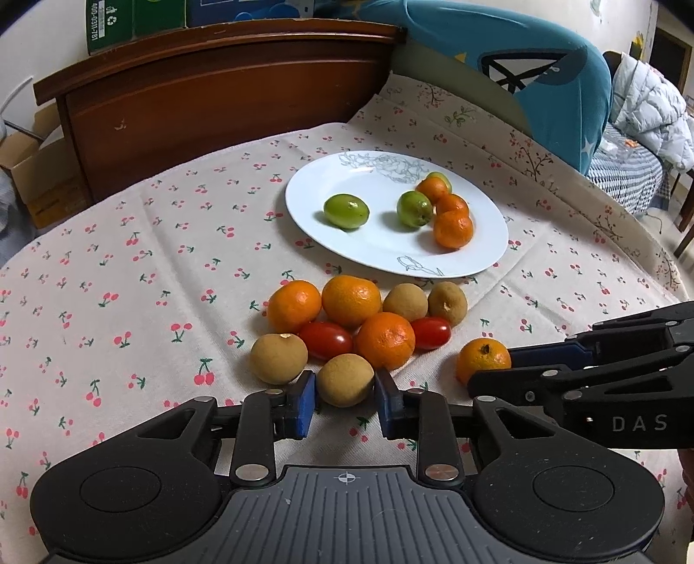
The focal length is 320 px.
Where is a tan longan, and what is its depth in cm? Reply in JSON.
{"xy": [345, 380], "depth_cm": 14.5}
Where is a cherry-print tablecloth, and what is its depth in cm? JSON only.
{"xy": [130, 282], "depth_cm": 20.2}
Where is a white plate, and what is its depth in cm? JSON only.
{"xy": [378, 252], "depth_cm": 23.0}
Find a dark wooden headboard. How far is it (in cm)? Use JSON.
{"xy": [217, 96], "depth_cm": 31.2}
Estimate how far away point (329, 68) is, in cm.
36.2
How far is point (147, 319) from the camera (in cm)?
18.5
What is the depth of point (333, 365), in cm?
15.1
